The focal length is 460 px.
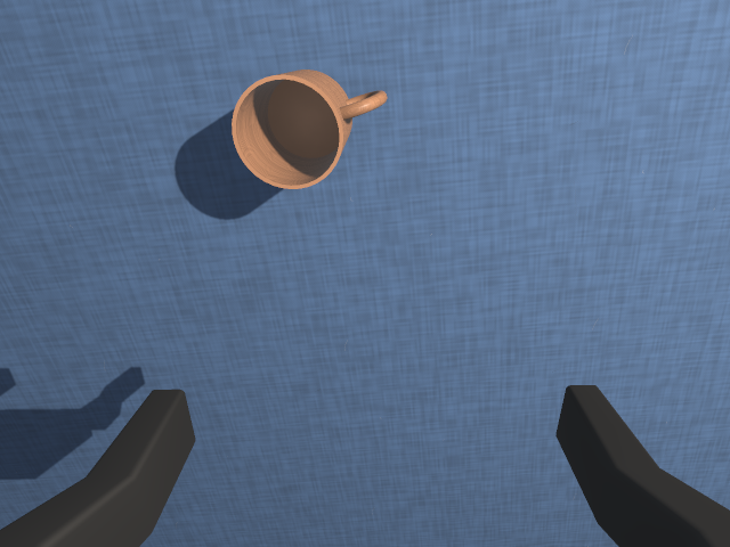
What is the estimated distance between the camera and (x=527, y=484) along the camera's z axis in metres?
0.654

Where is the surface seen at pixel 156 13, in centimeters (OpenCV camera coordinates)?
(-18.2, -22.9, 41.4)

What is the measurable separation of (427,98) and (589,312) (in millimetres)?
310

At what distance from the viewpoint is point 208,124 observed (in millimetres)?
454

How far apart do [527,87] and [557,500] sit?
1.914ft

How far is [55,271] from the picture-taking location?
0.532m

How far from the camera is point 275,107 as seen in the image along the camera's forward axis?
1.443 feet

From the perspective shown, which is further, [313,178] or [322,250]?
[322,250]

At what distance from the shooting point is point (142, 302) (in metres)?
0.545

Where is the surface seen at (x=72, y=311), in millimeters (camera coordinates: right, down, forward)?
(-338, 45, 554)

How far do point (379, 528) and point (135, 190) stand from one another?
58.4 centimetres

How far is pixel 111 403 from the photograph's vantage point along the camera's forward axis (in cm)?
61.4

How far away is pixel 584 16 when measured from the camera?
39.7cm

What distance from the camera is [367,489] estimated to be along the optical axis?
2.193 ft

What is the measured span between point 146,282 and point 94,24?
256 mm

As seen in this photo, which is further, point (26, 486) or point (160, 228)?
point (26, 486)
